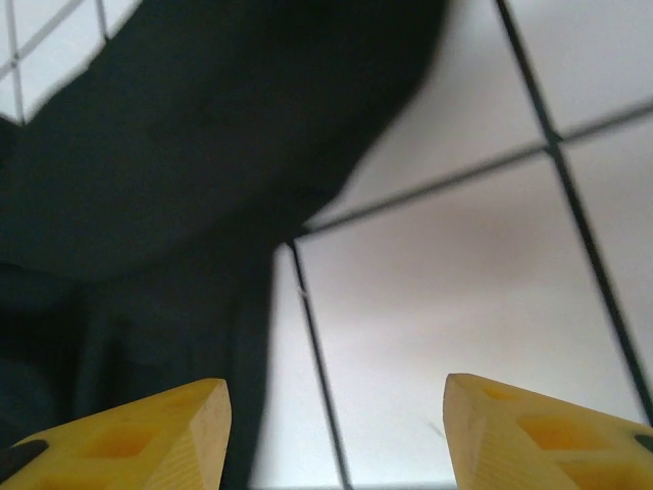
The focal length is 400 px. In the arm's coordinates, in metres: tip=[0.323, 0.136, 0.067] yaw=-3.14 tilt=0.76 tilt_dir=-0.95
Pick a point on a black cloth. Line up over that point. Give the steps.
Black cloth: at (313, 82)
Spot straight below the gripper: (411, 363)
Gap right in the image ≈ -0.027 m
Gap up in the image ≈ 0.104 m
Image right, in the arm's axes = (cos(yaw), sin(yaw)) = (cos(-3.14), sin(-3.14)) = (-1.000, -0.002)
Image up, in the arm's axes = (-sin(yaw), cos(yaw)) = (0.002, -1.000)
Move = gap right × image right + gap up × image up = -0.027 × (-1.000, -0.002) + 0.104 × (0.002, -1.000) = (0.027, -0.104) m
New position = tip + move = (0.323, 0.136) + (0.027, -0.104) = (0.350, 0.032) m
Length of the move = √(0.027² + (-0.104)²) = 0.107 m
Lined up before moving (within 0.02 m)? 0.107 ≥ 0.02, so no
